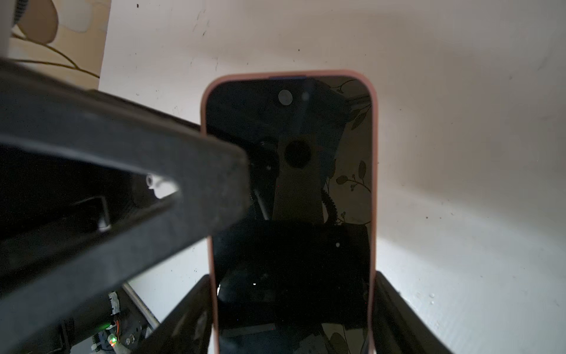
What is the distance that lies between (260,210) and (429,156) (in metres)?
0.148

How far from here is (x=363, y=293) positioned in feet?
0.285

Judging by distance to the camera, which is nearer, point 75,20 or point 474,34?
point 474,34

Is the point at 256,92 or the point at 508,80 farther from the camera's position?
the point at 508,80

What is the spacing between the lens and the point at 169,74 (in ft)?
1.051

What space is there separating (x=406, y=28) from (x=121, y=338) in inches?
22.78

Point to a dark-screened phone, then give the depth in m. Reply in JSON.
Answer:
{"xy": [294, 189], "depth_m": 0.085}

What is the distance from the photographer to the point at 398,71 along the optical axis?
17.1 cm

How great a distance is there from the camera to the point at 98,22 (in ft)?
1.503

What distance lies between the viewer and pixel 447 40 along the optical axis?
156 mm

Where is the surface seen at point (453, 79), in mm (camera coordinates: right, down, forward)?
(126, -68, 154)

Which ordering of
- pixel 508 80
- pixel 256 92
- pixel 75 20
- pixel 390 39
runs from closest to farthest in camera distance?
pixel 256 92 → pixel 508 80 → pixel 390 39 → pixel 75 20

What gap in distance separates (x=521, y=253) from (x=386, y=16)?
20.0 cm

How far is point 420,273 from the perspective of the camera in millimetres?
163

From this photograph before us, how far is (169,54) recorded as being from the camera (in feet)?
1.054

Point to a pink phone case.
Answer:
(374, 183)

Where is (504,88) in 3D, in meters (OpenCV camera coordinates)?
(0.152, -0.056, 0.141)

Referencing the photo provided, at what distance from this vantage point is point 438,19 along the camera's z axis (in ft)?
0.520

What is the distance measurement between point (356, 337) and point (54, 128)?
11.7 centimetres
